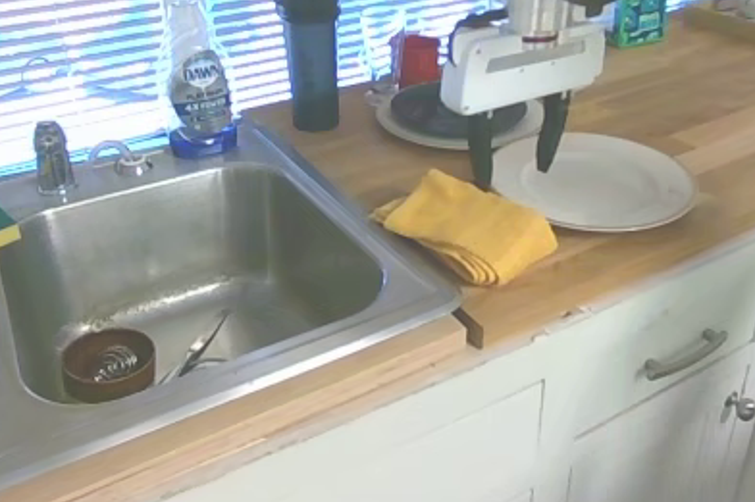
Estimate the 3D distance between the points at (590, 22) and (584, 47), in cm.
3.4
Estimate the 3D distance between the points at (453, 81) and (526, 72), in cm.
8.6
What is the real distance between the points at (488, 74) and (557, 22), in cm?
8.3
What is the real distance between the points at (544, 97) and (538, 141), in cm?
5.4
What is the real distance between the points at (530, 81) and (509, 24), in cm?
7.2
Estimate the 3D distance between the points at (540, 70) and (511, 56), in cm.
4.5
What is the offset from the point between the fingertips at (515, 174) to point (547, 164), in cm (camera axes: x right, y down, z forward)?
3.9, -1.1, 1.0
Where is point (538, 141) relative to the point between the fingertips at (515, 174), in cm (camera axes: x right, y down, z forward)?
2.9, -3.7, 1.5
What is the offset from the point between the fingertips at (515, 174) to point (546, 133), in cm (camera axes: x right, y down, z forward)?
3.5, -4.5, 0.2
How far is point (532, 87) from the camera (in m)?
0.79
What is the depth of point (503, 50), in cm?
75.2
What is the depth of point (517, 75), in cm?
77.4
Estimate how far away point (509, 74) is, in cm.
76.7
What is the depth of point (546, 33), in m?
0.76
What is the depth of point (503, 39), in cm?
74.6
